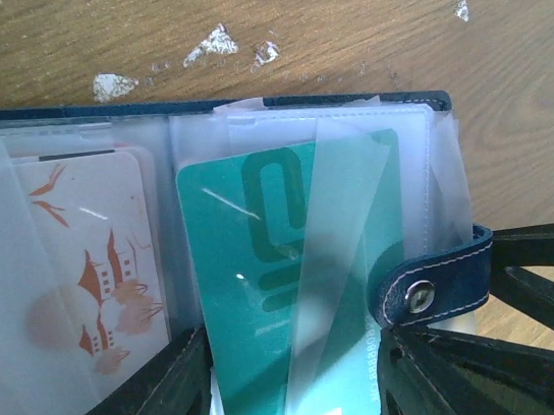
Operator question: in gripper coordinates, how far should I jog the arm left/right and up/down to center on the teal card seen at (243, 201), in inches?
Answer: To center the teal card seen at (243, 201) on the tool axis, the gripper moves 0.4 in left and 1.4 in up.
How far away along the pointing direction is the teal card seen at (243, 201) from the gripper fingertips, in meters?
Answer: Something like 0.006 m.
